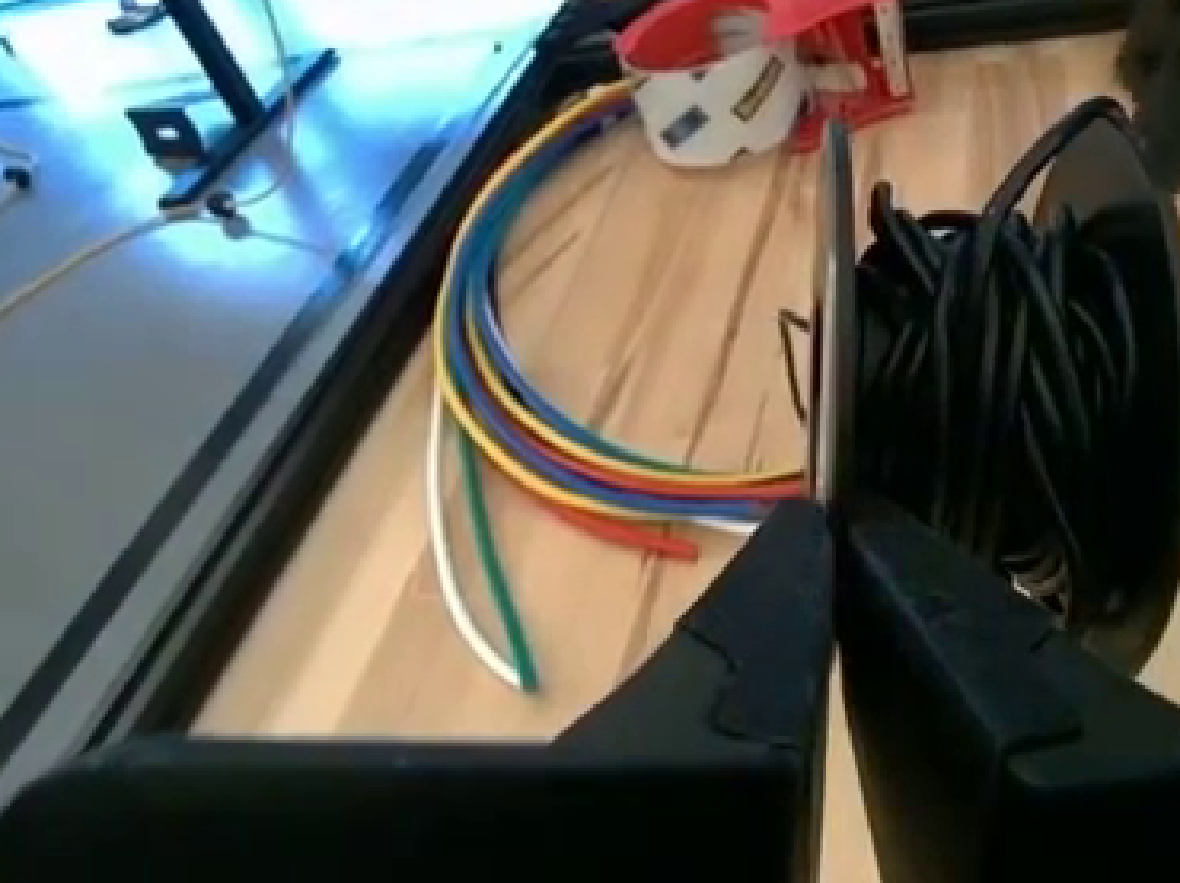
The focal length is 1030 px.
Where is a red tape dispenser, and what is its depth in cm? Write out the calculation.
Location: (757, 58)
Edges: (635, 88), (903, 45)
Apparent size = √((903 - 635)² + (88 - 45)²) = 271 px
Actual size ≈ 12.5 cm
Distance from the camera = focal length · actual size / apparent size = 1030 · 12.5 / 271 = 47.5 cm
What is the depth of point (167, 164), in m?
2.721
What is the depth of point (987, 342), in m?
0.121
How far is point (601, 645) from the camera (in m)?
0.315
